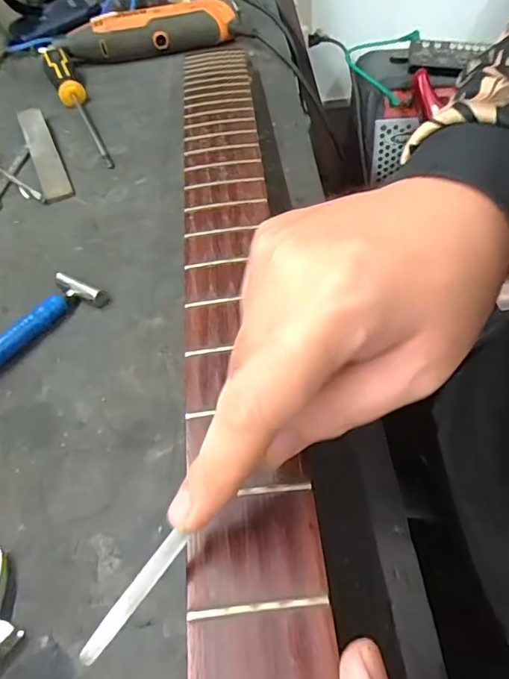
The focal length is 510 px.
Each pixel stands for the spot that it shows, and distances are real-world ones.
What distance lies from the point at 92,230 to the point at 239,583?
317mm

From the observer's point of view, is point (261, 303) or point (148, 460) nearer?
point (261, 303)

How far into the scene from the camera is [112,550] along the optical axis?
0.790 ft

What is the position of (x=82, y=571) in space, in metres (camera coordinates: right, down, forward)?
(-0.080, 0.108, 0.235)

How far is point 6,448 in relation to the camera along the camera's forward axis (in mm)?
283

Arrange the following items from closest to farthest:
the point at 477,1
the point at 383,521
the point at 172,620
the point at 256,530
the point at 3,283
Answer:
the point at 256,530, the point at 172,620, the point at 383,521, the point at 3,283, the point at 477,1

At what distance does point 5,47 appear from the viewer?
2.277 feet

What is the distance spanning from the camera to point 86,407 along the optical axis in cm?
29.6

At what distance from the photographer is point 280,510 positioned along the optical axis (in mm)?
199

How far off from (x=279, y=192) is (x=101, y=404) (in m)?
0.224

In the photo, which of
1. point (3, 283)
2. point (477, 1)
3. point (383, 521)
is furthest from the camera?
point (477, 1)

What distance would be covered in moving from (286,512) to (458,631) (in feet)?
0.691

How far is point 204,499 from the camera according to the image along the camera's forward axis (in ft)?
0.554

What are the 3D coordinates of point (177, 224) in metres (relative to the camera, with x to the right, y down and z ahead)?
(-0.061, -0.091, 0.404)

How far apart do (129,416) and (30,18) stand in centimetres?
67.8

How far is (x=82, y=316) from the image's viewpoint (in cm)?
34.6

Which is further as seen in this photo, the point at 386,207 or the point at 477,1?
the point at 477,1

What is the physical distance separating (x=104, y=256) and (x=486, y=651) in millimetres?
374

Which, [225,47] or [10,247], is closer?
[10,247]

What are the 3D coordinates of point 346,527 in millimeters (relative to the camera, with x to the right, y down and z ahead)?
(44, 89, 241)

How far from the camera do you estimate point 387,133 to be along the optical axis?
862mm

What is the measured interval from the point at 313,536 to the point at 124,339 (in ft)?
0.623

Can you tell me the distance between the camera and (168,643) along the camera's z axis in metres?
0.214
